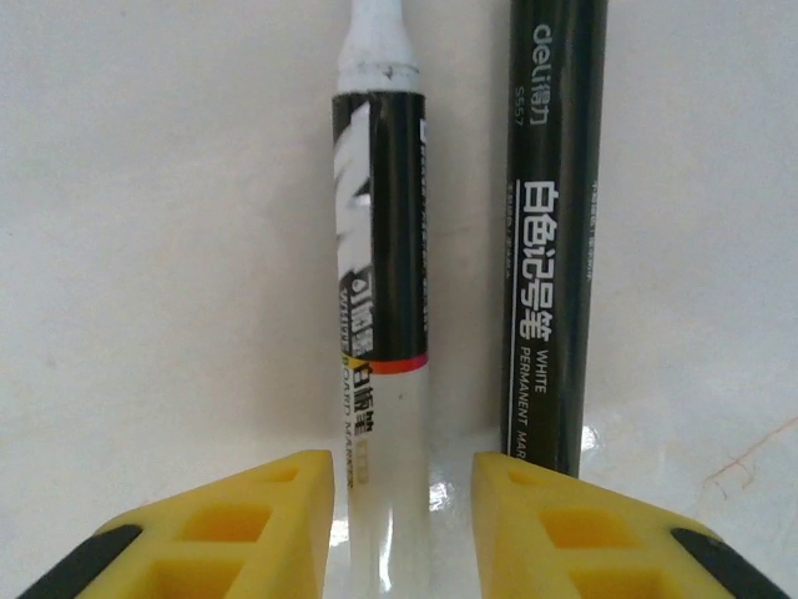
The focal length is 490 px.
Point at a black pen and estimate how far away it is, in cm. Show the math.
Position in the image: (556, 250)
Endpoints: (507, 236), (594, 239)
Size in the image = √((594 − 507)² + (239 − 236)²) = 87 px
Physical size ≈ 1.4 cm
Depth = focal length × physical size ÷ size in the image = 490 × 1.4 ÷ 87 = 7.9 cm
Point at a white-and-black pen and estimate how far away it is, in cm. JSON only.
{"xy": [380, 313], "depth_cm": 7.6}
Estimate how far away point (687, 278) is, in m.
0.096
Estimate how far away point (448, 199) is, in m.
0.090
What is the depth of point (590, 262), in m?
0.080
